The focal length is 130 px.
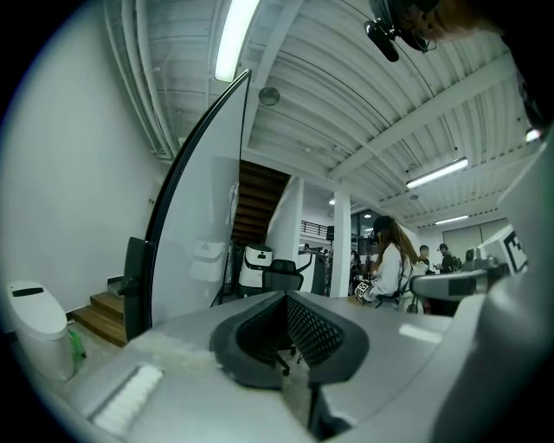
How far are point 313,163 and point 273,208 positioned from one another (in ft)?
4.435

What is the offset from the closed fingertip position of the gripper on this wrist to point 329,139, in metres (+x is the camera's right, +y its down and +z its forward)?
(0.728, -1.291, 1.542)

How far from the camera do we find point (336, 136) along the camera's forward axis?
1583 millimetres

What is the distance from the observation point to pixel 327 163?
7.057 feet

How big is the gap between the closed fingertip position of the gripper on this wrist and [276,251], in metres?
2.473

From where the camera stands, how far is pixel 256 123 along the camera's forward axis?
5.029 feet

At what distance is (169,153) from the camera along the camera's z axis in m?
1.701

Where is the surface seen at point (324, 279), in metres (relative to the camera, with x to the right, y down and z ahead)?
(0.873, 1.086, 2.347)

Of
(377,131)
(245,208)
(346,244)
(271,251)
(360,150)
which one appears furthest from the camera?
(245,208)

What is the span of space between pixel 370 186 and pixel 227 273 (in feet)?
11.366

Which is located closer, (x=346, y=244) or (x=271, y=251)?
(x=346, y=244)

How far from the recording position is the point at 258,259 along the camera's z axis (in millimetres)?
2347

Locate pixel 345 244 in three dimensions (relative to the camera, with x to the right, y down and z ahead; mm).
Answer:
(1162, 357, 2119)

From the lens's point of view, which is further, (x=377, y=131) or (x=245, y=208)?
(x=245, y=208)

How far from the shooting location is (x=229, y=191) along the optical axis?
85.1 centimetres

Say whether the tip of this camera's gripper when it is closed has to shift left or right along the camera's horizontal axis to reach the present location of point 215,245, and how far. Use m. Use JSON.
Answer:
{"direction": "left", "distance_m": 0.382}

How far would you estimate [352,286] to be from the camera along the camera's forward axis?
7.507ft

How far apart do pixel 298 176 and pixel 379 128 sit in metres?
1.464

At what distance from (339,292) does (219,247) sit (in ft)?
6.586

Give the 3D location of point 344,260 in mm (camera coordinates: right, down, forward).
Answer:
(1119, 629, 2043)

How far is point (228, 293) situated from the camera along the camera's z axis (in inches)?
82.75

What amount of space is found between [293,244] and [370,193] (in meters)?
2.354

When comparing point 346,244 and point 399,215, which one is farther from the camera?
point 399,215

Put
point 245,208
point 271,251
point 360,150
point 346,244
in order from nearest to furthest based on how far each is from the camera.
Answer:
1. point 360,150
2. point 346,244
3. point 271,251
4. point 245,208

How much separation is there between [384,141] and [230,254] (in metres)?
3.036

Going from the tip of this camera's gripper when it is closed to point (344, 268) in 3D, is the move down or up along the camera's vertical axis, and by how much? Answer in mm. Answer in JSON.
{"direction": "down", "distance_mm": 703}

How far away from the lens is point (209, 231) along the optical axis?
21.31 inches
